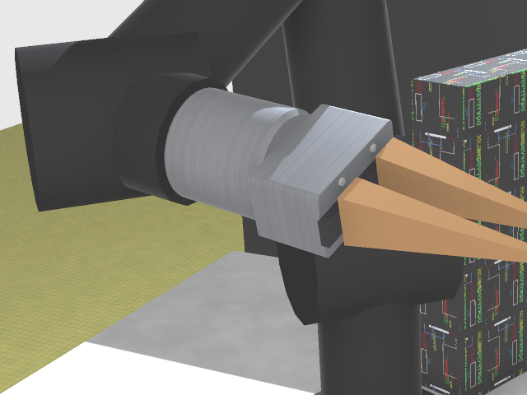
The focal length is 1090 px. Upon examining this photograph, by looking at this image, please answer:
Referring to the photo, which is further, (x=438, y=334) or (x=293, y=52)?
(x=438, y=334)

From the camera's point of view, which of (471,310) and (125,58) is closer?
(125,58)

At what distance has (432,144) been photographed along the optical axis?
0.926m

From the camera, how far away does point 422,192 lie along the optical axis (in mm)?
607

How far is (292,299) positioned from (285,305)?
0.353 m

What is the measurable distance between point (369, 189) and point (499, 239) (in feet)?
0.250

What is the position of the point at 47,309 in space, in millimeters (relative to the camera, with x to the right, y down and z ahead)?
(-724, 376, 3654)

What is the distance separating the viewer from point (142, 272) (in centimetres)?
392.1

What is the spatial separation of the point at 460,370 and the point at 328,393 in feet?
0.531

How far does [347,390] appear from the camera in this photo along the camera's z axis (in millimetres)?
845

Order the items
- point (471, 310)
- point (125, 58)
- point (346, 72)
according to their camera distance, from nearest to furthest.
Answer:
point (125, 58) < point (346, 72) < point (471, 310)

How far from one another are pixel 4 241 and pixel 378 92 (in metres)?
3.714

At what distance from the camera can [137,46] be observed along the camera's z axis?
2.266ft

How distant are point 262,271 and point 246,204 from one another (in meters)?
0.685

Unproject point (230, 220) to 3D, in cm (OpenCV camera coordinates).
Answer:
(-13.5, 9.2, 441.4)

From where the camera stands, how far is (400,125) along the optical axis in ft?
2.719

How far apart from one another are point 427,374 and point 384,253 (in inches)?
9.78

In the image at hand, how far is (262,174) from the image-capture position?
23.85 inches

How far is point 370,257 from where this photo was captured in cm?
79.2

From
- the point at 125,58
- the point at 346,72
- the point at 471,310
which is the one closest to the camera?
the point at 125,58

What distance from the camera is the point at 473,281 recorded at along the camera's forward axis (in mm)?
943

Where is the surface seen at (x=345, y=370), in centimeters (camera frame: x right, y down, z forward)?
(6.3, 13.4, 84.1)
